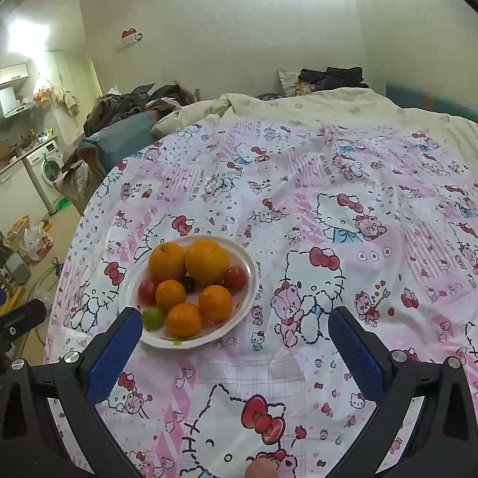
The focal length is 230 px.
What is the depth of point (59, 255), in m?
1.345
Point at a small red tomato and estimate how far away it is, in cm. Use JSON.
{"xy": [235, 279], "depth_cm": 28.7}
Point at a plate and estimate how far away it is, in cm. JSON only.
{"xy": [159, 339], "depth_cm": 24.0}
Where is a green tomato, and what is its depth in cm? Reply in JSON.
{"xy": [153, 316], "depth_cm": 26.0}
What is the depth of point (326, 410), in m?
0.156
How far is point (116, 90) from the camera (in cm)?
91.6
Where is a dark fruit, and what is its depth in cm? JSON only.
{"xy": [188, 281], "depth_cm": 31.3}
